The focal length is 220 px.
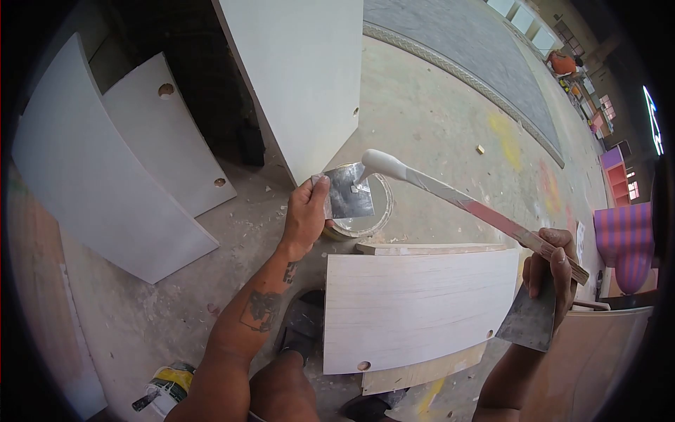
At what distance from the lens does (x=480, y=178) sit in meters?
0.796

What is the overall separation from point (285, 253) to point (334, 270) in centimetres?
16.3

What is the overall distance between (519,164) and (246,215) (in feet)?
4.434

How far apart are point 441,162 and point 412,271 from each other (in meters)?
0.497

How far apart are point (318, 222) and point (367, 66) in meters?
0.820

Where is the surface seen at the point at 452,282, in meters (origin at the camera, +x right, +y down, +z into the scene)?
(0.300, 0.195, 0.489)

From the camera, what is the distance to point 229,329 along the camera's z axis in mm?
261

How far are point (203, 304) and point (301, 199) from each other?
494 mm

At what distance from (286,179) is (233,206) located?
0.609ft

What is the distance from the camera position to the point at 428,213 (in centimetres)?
70.0

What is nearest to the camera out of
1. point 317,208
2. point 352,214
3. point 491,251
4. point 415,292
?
point 317,208

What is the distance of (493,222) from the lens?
0.180 m

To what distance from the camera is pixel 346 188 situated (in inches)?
14.85

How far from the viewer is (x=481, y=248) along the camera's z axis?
52.7 cm

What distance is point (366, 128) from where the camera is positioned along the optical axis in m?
0.735

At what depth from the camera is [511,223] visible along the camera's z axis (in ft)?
0.550

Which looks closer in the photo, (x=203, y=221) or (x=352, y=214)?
(x=352, y=214)

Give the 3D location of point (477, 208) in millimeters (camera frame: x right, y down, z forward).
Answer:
(143, 1, 190)

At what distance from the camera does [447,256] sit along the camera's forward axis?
1.638 feet

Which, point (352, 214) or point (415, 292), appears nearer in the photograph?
point (352, 214)

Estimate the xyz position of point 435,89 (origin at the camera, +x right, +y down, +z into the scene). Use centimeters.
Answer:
(46.7, -57.4, 85.4)

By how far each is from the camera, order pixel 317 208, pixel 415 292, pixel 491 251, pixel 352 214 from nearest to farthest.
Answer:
pixel 317 208 < pixel 352 214 < pixel 415 292 < pixel 491 251

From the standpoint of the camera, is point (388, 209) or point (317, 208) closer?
point (317, 208)
